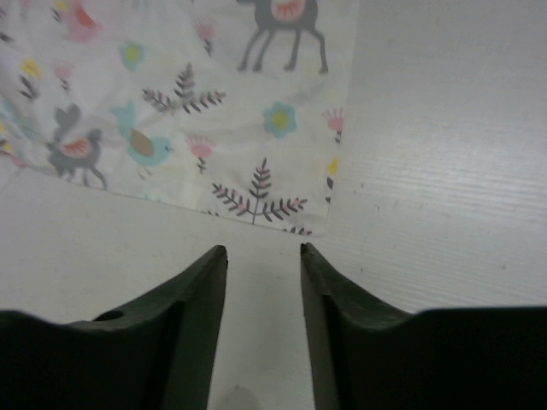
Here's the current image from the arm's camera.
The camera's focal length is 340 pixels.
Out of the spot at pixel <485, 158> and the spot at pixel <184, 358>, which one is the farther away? spot at pixel <485, 158>
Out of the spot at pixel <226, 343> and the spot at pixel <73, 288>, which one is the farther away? spot at pixel <73, 288>
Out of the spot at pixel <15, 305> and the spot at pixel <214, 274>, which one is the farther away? spot at pixel <15, 305>
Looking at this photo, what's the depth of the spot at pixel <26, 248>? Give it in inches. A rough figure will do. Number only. 12
